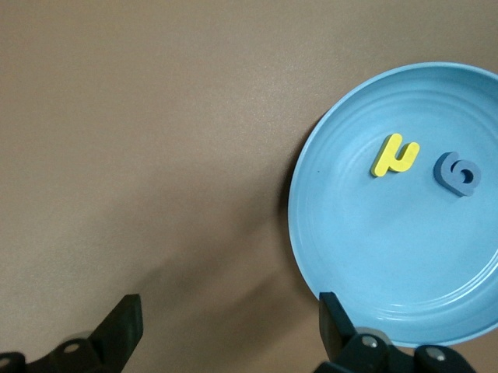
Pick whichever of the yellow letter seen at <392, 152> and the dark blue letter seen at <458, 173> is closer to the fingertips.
The yellow letter

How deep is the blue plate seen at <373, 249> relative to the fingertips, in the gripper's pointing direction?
61 mm

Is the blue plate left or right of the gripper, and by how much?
Right: 104 mm

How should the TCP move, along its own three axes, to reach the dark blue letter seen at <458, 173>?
Right: 163 mm, up: 63 mm, forward: 59 mm

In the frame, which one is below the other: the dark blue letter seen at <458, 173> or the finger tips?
The finger tips

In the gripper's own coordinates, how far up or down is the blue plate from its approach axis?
Up: 7 mm

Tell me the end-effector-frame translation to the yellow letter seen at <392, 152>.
Right: 112 mm, up: 78 mm, forward: 57 mm

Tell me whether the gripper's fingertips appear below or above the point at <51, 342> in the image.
Above

